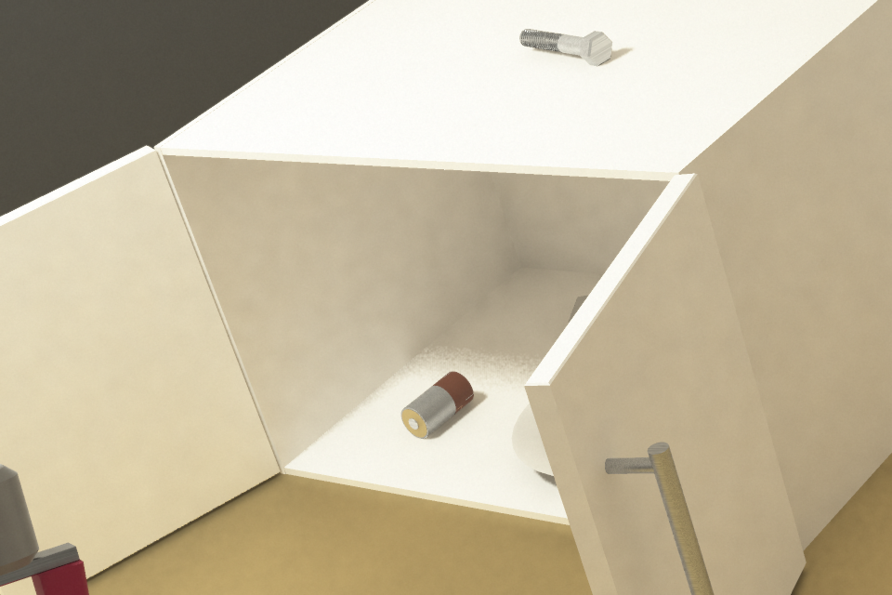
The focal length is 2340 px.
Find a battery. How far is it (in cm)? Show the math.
Pixel: (437, 404)
Edge pixels: (407, 429), (468, 380)
Span in the image = sqrt((468 - 407)^2 + (429 - 380)^2) = 78 px
Real span: about 5.7 cm
Distance = focal length * real span / span in the image = 2340 * 5.7 / 78 = 171.0 cm
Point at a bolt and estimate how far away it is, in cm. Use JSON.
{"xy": [582, 46], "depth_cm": 145.6}
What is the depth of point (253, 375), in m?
1.648
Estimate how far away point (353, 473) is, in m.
1.639
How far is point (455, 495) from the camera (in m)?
1.570
